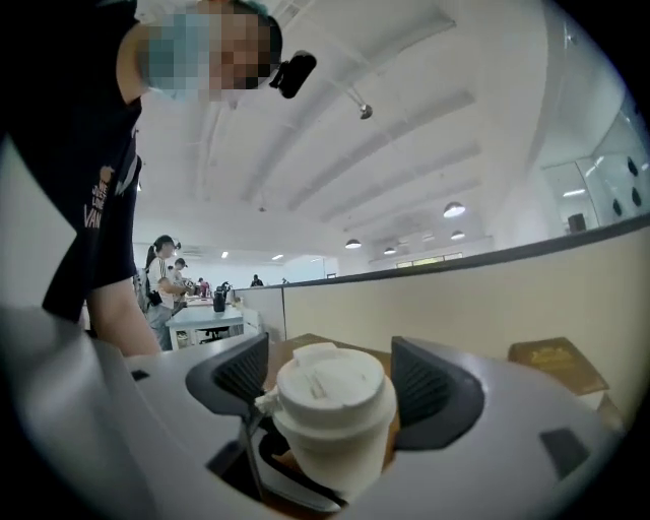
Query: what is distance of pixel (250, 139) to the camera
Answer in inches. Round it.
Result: About 85 in.
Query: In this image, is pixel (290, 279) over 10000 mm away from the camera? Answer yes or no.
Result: no
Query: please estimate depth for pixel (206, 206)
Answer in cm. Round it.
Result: Around 347 cm.
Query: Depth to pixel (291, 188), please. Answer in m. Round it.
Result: Somewhere near 3.86 m.
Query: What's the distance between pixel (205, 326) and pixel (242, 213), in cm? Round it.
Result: 396 cm or so.
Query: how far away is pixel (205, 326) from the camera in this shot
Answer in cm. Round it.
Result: 101 cm or so.
